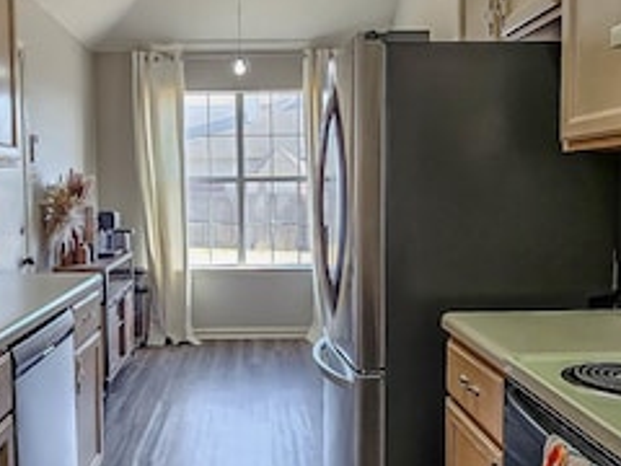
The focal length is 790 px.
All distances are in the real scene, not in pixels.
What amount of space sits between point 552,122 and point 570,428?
120 centimetres

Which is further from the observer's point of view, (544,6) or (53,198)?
(53,198)

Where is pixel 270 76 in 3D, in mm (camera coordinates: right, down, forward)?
(-334, -1245, 6320)

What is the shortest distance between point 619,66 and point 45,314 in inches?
65.5

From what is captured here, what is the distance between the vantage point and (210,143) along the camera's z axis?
6.46m

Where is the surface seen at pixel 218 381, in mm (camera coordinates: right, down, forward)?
(-595, 948, 5019)

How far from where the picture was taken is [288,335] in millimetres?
6469

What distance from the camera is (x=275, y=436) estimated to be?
392 cm

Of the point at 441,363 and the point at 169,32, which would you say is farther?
the point at 169,32

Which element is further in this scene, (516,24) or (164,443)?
(164,443)

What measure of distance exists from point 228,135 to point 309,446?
10.9 feet

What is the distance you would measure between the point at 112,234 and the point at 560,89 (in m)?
3.85

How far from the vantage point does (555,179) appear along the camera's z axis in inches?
93.5

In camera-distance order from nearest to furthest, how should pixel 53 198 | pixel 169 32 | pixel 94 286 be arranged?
pixel 94 286 → pixel 53 198 → pixel 169 32

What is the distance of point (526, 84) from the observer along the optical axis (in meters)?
2.35

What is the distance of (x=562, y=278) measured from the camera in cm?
240

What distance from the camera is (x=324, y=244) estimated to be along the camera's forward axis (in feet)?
9.13

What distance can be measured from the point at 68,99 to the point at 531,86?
3772 mm

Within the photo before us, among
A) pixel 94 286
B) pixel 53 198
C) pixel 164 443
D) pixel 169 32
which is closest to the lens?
pixel 94 286

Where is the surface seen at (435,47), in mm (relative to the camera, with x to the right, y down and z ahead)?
(353, -530, 2312)

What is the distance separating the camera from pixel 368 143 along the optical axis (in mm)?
2339

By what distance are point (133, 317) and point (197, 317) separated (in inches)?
36.3

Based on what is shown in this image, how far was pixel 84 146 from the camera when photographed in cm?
582
